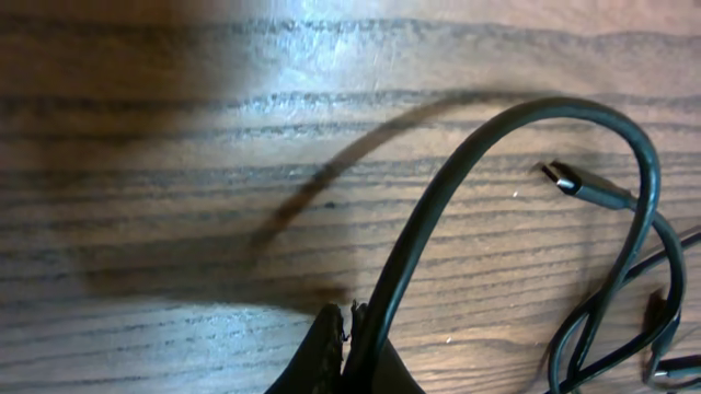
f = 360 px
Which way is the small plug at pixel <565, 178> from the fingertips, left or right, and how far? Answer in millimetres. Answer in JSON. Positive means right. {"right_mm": 69}
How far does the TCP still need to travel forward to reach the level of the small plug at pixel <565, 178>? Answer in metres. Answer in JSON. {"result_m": 0.033}
